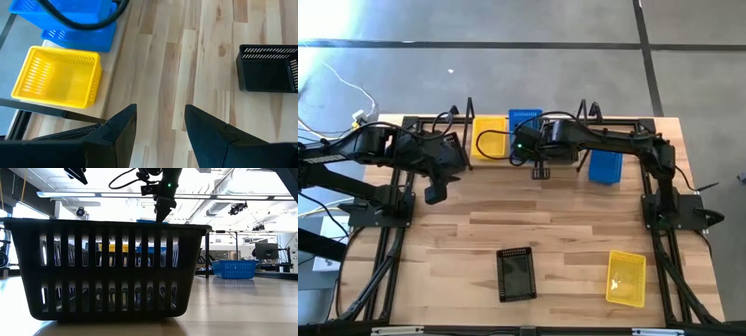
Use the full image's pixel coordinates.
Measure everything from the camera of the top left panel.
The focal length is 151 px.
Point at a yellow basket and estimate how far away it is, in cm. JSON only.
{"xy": [58, 76], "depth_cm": 37.1}
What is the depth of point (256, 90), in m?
0.346
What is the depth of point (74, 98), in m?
0.351
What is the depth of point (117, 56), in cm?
38.9
